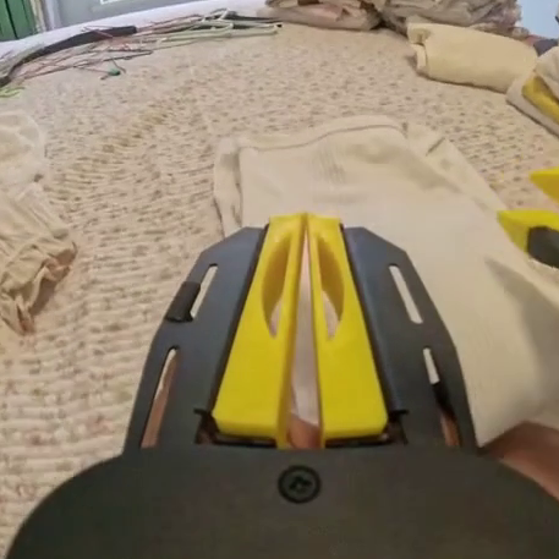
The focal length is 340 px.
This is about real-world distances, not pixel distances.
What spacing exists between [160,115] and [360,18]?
67.0cm

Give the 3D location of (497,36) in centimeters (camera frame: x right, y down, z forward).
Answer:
(44.2, -48.0, 49.0)

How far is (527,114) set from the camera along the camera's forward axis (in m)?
0.417

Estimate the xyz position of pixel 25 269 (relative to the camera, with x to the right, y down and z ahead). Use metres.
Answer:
(-0.205, 0.001, 0.239)

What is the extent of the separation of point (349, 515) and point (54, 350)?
0.257 m

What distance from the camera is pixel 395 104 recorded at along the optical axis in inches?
17.66

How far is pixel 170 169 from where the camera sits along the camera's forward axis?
37.0cm

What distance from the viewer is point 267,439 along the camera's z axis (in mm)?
68

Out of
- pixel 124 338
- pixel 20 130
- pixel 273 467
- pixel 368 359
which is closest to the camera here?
pixel 273 467

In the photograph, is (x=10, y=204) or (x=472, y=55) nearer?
(x=10, y=204)

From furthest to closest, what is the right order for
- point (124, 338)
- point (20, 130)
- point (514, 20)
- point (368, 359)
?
point (514, 20), point (20, 130), point (124, 338), point (368, 359)

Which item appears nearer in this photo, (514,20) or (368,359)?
(368,359)

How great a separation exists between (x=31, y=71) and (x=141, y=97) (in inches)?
22.27

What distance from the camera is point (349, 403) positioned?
6.9cm

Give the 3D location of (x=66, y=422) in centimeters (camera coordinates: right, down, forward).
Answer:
(-13.9, 9.8, 19.7)

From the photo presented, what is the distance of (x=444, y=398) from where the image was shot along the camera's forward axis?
67 millimetres

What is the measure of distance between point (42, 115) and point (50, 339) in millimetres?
523

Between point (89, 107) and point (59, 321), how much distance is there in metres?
0.475

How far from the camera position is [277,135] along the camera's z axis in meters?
0.399

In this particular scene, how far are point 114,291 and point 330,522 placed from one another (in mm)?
255

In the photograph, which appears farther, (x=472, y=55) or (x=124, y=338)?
(x=472, y=55)

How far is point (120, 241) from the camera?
0.299 meters

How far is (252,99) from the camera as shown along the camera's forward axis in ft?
1.599
